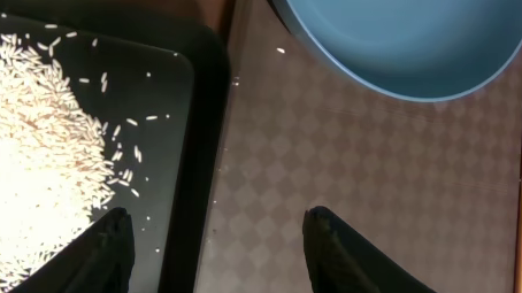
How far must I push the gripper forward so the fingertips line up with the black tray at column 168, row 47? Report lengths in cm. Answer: 14.1
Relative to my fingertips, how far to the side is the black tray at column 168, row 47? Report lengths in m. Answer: left 0.028
